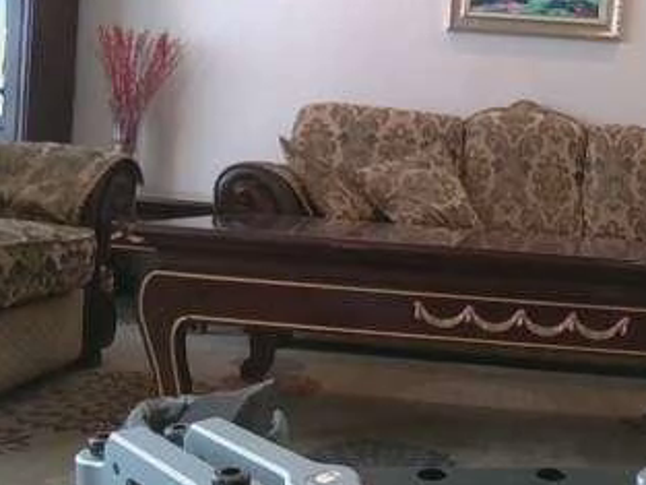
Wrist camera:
Give me the difference in range between point (x=98, y=248) and point (x=397, y=269), the first being farther. Use m. Roughly is fine. Answer: I'd say 0.8 meters.
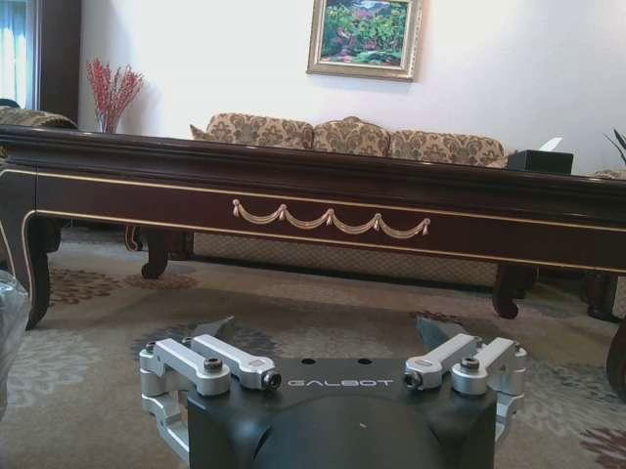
Give me the difference in range between point (x=142, y=35) and point (x=477, y=331), the first being farther. Use m. Roughly is fine. Answer: I'd say 1.6 meters.
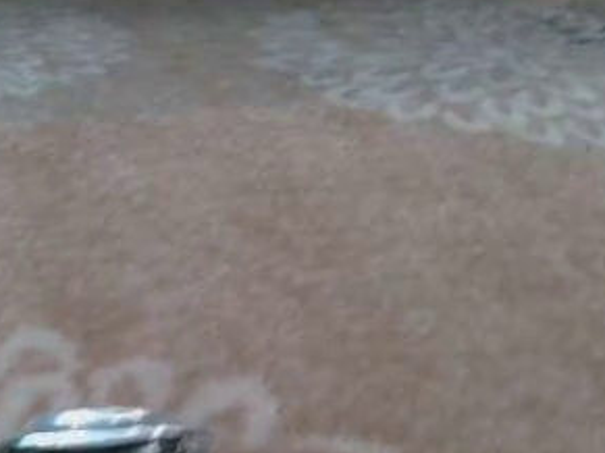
Give me the difference in range between point (x=460, y=34) and point (x=516, y=158), the first being farther. Use m. Roughly is fine. Answer: I'd say 0.3 meters.
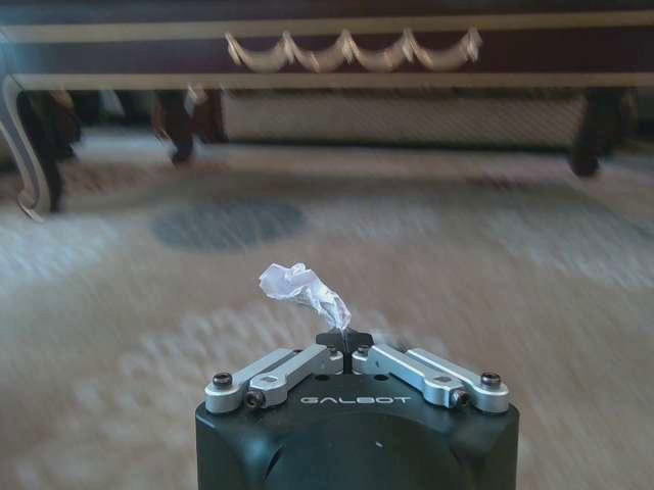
Give me the difference in range between point (x=107, y=124) and point (x=532, y=442), the first being farther. Use m. Roughly is fine. Answer: I'd say 2.4 meters.
